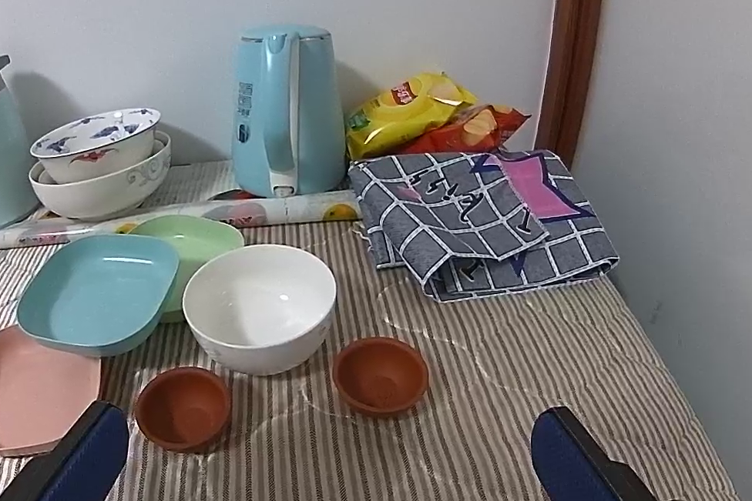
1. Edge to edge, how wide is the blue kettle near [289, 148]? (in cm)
12.5 centimetres.
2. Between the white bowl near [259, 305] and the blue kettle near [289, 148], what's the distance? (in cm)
17.4 centimetres.
